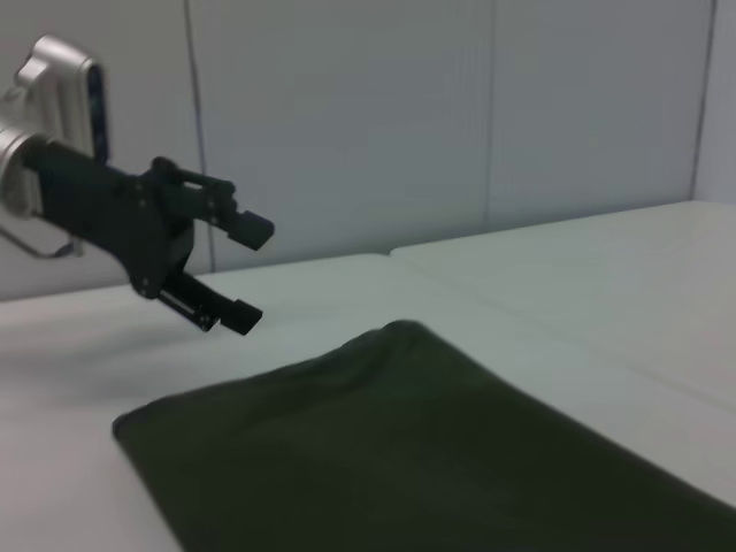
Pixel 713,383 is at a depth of fifty centimetres.
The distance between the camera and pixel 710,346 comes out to fifty-six centimetres.
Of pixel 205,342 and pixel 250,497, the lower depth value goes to pixel 250,497.
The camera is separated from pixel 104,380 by fifty-two centimetres.
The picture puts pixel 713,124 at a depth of one hundred nine centimetres.
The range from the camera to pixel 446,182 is ninety-two centimetres.
